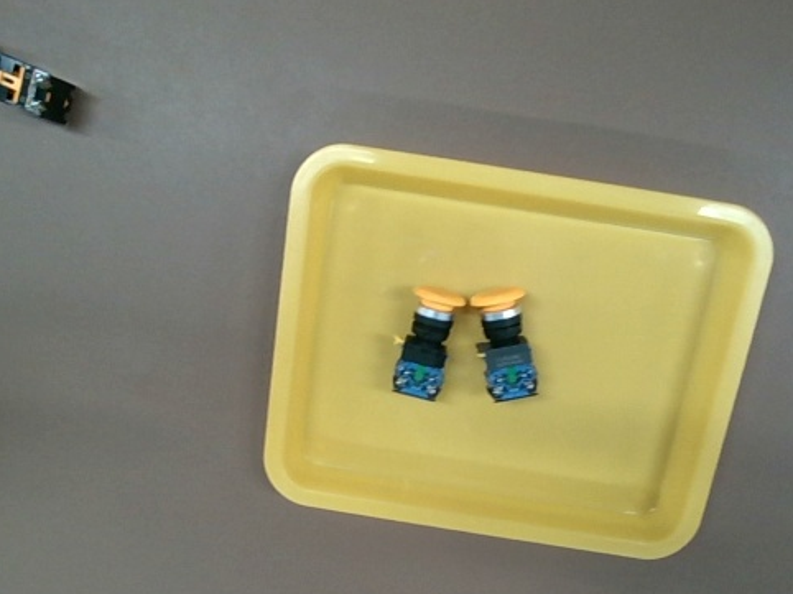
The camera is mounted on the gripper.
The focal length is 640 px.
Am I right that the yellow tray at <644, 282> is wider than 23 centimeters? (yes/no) Yes.
